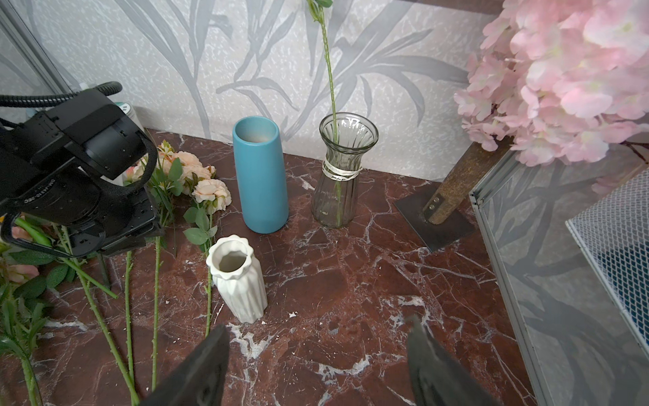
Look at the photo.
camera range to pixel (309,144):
654 mm
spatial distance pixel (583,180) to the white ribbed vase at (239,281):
618 mm
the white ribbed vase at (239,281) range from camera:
274 mm
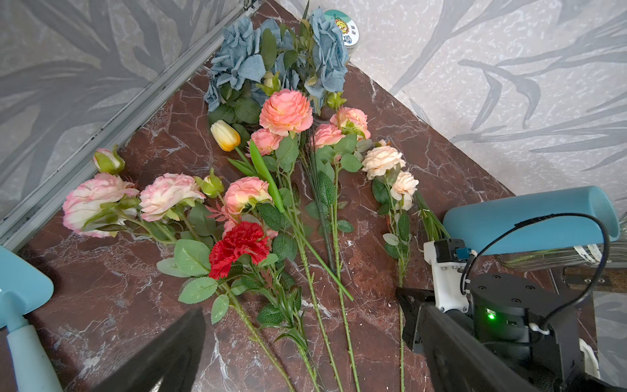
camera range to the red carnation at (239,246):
238 mm
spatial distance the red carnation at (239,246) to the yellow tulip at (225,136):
164 mm
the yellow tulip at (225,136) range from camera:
322 mm
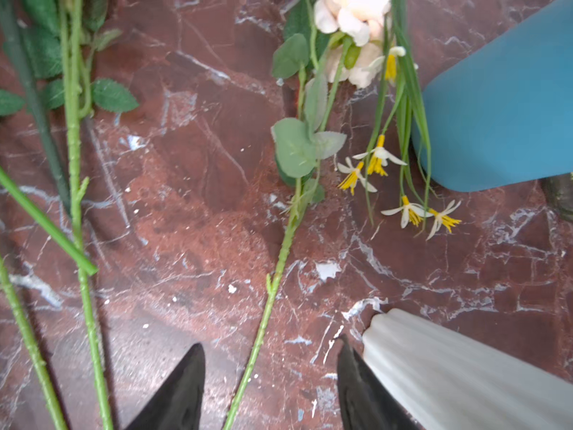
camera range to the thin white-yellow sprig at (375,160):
174 mm
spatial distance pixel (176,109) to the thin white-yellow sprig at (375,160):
151 mm
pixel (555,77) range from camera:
133 mm
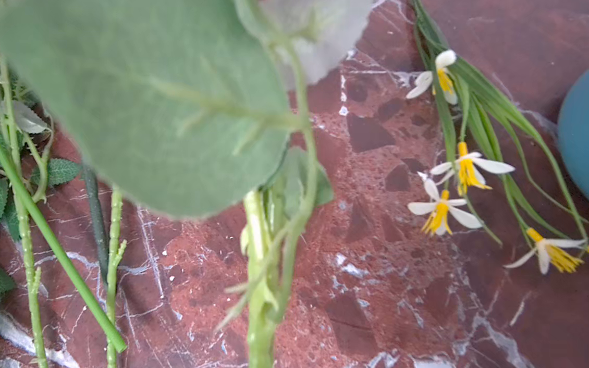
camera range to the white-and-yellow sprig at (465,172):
187 mm
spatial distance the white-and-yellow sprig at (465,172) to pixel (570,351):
100 mm
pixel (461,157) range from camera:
189 mm
